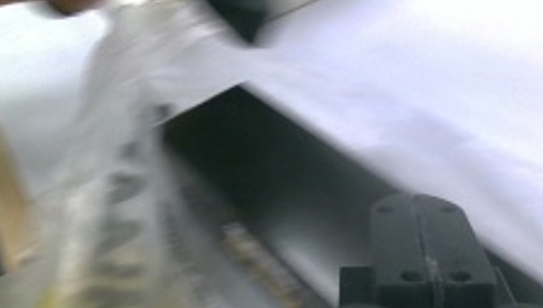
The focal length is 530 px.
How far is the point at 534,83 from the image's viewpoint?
0.298 meters

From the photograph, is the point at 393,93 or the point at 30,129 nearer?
the point at 393,93

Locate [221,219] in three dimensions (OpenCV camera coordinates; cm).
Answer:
(-1.6, 2.3, 18.8)

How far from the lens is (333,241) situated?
0.530ft

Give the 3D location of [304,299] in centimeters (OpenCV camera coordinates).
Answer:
(0.9, 4.1, 14.5)

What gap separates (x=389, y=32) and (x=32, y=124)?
25.0 cm

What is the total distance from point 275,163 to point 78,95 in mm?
243

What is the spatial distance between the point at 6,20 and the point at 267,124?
1.320 feet

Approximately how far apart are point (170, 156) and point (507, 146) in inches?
6.59

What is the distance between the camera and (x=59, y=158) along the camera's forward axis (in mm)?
346

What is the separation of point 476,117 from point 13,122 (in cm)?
30.5

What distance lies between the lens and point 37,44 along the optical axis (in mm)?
477

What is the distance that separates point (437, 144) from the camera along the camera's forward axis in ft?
0.907

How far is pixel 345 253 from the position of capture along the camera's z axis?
15.7 centimetres

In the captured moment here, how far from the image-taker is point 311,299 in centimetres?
14.2

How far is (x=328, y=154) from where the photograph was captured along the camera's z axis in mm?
195

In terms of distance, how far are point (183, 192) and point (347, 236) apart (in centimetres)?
7.7

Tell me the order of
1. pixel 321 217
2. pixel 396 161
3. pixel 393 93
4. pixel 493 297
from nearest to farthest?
pixel 493 297 < pixel 321 217 < pixel 396 161 < pixel 393 93

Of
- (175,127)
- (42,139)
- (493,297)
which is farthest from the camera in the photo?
(42,139)

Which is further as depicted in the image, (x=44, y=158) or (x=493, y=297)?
(x=44, y=158)

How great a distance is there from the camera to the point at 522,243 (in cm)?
21.5

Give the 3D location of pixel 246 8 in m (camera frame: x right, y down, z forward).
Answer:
(-0.009, -0.062, 0.238)
